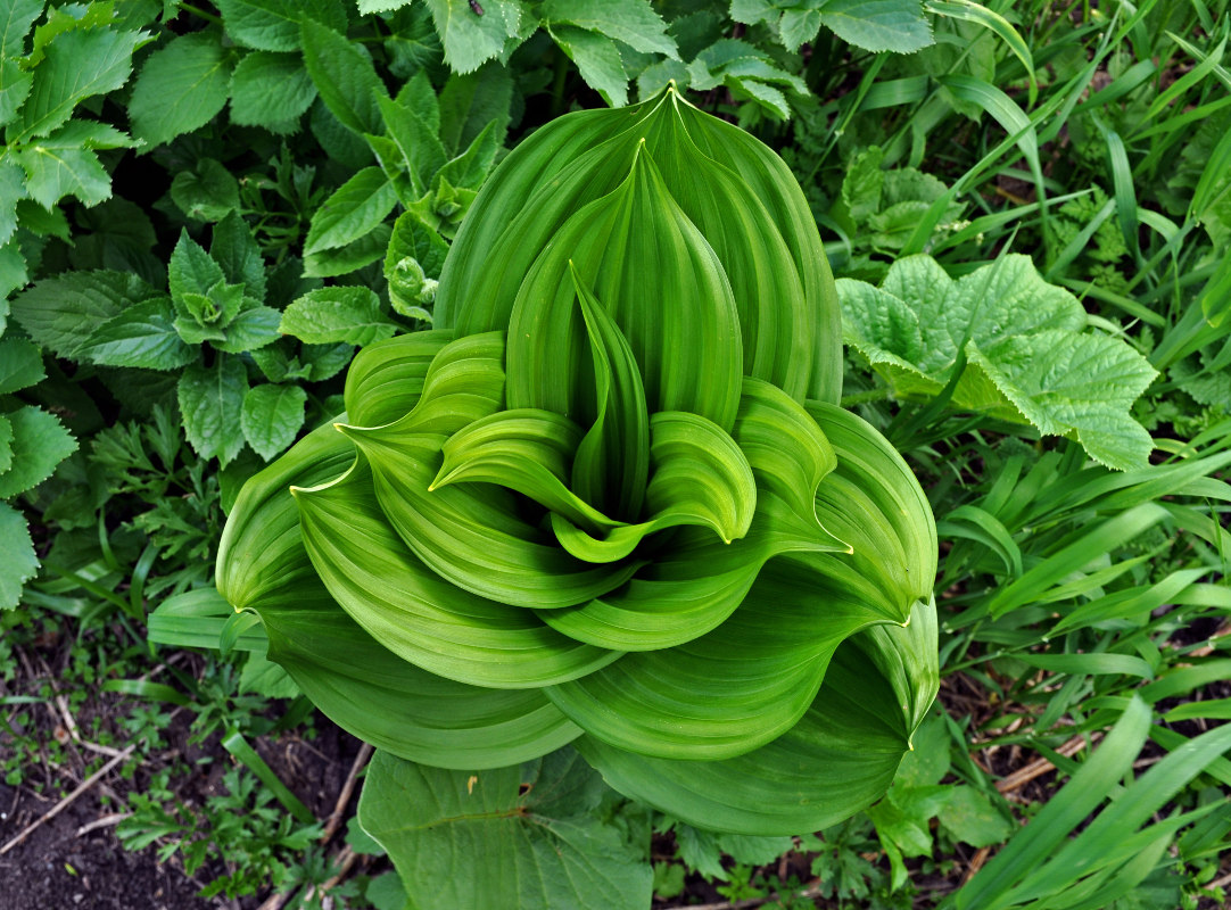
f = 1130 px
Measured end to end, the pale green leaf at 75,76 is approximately one hundred four millimetres.
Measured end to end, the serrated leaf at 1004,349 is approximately two hundred eighteen millimetres.
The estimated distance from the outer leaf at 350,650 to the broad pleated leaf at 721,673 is one hundred eighty-one millimetres.
